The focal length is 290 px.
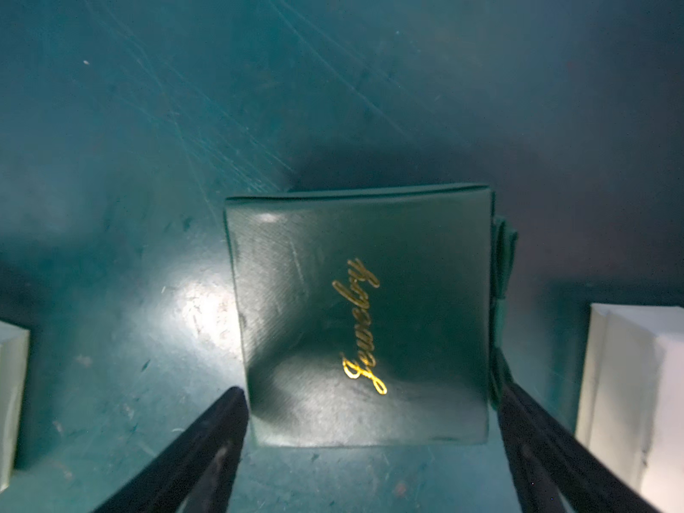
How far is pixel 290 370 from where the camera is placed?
0.322 ft

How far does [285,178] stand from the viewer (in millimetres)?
125

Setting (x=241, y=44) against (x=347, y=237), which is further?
(x=241, y=44)

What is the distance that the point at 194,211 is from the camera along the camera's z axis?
13.3 centimetres

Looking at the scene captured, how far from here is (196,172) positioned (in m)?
0.130

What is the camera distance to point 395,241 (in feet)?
0.283

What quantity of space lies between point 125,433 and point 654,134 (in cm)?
27.4

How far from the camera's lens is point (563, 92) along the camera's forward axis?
0.346 feet

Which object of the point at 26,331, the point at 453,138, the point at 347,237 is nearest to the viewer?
the point at 347,237

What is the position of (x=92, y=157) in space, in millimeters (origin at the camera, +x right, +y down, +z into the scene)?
(-108, -40, 134)

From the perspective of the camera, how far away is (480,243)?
83 mm

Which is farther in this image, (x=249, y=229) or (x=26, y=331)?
(x=26, y=331)

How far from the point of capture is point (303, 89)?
4.64 inches

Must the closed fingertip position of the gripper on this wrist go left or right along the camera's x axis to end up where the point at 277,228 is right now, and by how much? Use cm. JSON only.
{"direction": "left", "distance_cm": 3.3}

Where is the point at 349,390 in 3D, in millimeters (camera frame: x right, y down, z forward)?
(3, 41, 97)

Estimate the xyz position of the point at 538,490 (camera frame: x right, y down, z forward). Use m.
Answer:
(0.056, 0.061, 0.078)

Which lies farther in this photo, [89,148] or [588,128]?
[89,148]

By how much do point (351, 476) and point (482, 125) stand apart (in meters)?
0.165

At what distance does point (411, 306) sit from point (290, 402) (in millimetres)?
51

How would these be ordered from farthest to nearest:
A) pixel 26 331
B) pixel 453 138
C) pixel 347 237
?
pixel 26 331 → pixel 453 138 → pixel 347 237

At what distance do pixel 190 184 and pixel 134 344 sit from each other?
0.257 ft

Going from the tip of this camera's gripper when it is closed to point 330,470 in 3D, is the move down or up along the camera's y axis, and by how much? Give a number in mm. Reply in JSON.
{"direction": "down", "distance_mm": 52}

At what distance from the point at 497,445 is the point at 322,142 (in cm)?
15.5

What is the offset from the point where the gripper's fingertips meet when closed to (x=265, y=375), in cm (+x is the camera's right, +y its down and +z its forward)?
(-3.8, -1.1, 0.4)

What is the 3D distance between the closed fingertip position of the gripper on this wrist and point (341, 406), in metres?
0.013

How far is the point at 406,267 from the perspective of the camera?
0.087 m

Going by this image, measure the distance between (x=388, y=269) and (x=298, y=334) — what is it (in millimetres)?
36
